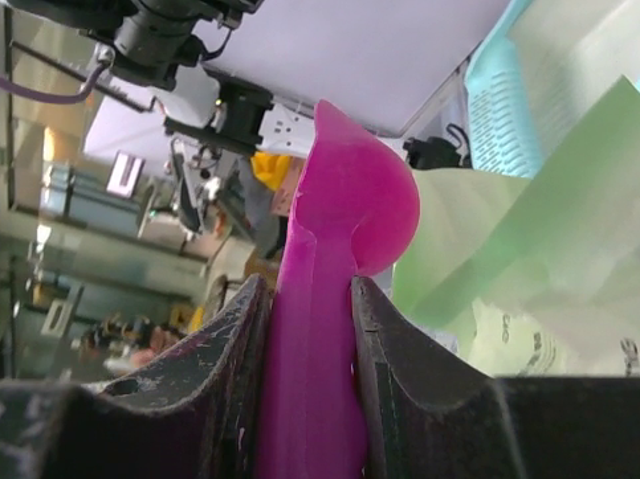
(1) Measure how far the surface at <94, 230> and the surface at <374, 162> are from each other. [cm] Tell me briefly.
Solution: Around 592.1 centimetres.
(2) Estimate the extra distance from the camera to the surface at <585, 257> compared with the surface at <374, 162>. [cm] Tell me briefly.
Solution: 8.7 centimetres farther.
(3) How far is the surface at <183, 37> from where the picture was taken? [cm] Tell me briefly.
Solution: Roughly 38.2 centimetres from the viewpoint.
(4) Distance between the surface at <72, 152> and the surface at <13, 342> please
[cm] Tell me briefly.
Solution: Around 223.6 centimetres, point to point.
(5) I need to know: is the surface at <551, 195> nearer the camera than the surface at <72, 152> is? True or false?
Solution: True.
